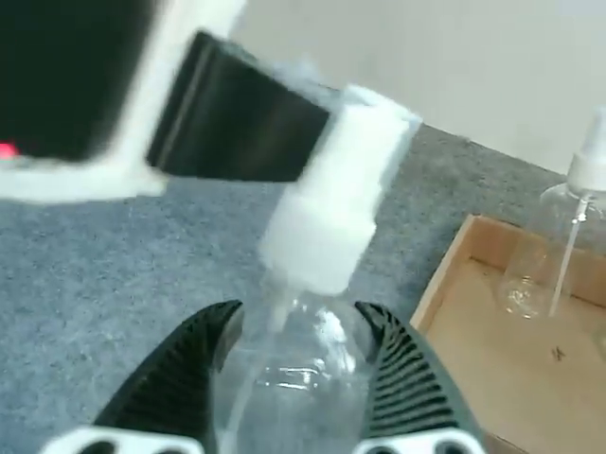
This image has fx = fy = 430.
### Work out how far pixel (x=100, y=267) is from the camera's viewpoint.
329 mm from the camera.

### checking depth order, pixel (x=160, y=388) or pixel (x=223, y=344) nearer the camera?
Pixel (x=160, y=388) is closest.

### Say the depth of pixel (x=55, y=419).
241 mm from the camera.

### What distance separates pixel (x=524, y=137) from the camera?
Roughly 431 mm from the viewpoint.

### Pixel (x=459, y=250): more than 500 mm from the lens or not?
no

### For this image, determine the depth of pixel (x=378, y=69).
511 mm.

### what is distance between pixel (x=378, y=69) and pixel (x=160, y=388)
Roughly 491 mm in a straight line.

